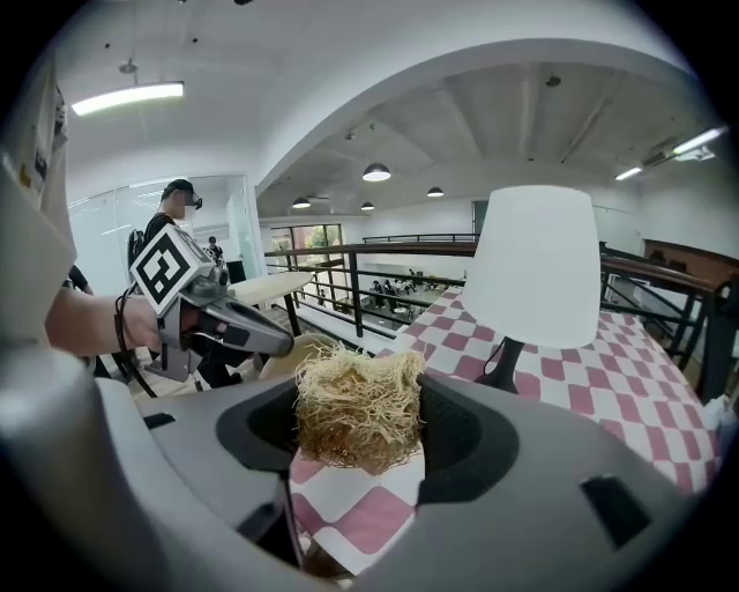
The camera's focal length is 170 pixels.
the spot at pixel (336, 192) vs the bowl near (292, 352) farther: spot at pixel (336, 192)
the spot at pixel (452, 177) depth (from camera) (metres): 5.05
depth at the spot at pixel (432, 211) (metres): 6.16
the spot at pixel (310, 146) depth value (metres): 1.56
